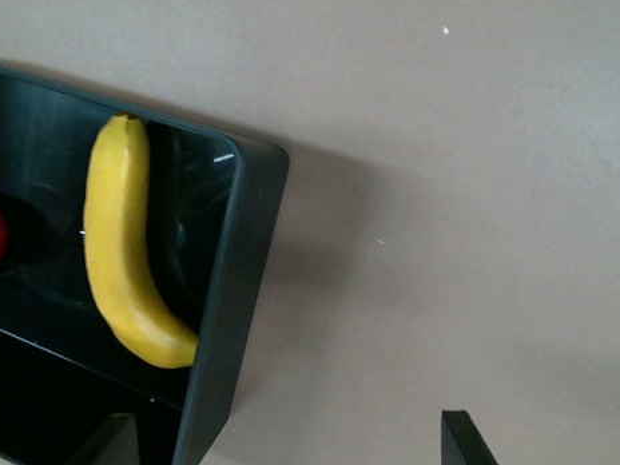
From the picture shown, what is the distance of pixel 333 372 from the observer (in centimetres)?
36.8

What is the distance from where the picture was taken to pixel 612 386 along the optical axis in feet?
1.026

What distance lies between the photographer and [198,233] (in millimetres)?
381

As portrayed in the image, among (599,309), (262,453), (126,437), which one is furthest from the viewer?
(262,453)

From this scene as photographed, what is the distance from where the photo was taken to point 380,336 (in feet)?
1.158

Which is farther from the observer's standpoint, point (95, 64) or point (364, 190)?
point (95, 64)

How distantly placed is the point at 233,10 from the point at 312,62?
65 millimetres

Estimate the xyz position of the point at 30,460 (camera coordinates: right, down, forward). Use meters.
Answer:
(-0.180, 0.147, 0.335)

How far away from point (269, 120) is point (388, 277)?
0.132 m

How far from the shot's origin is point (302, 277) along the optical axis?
0.363m

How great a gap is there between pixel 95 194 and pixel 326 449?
24.6cm

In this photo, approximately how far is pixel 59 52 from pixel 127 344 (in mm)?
223

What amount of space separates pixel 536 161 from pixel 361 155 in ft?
0.350

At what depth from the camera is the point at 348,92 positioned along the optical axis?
0.331 meters

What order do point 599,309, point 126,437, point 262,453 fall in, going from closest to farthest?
point 126,437 → point 599,309 → point 262,453

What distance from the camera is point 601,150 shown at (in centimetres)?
29.3

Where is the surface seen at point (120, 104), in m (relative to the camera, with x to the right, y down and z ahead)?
(-0.099, -0.067, 0.272)

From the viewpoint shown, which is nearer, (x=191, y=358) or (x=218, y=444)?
(x=191, y=358)

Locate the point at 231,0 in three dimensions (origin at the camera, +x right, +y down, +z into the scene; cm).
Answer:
(-5.2, -15.4, 34.4)

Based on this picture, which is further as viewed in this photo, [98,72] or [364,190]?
[98,72]

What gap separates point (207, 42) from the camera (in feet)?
1.162

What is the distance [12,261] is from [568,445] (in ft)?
1.461

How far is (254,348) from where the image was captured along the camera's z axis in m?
0.384
